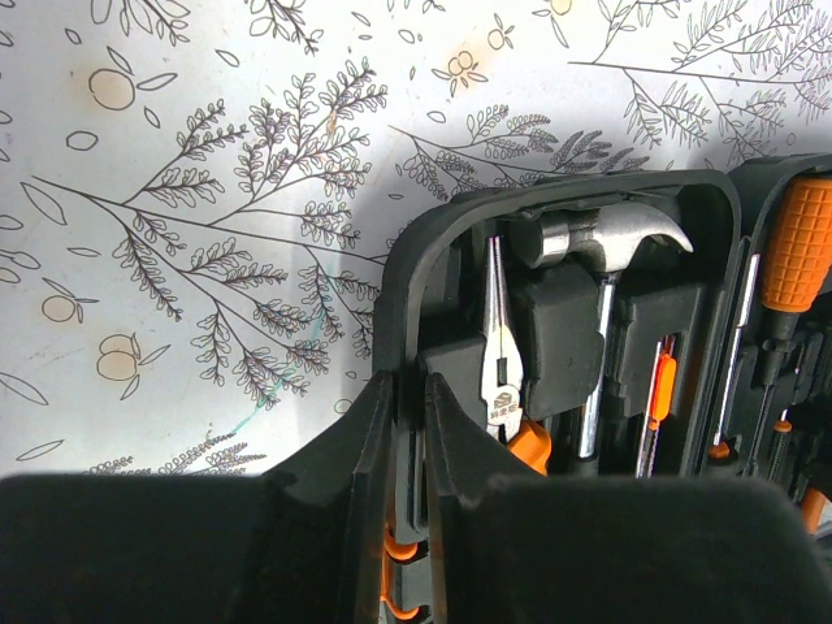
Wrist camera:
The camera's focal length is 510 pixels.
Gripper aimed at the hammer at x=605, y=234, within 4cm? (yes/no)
No.

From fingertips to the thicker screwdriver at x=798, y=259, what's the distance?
19.9cm.

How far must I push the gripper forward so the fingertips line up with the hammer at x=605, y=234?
4.7cm.

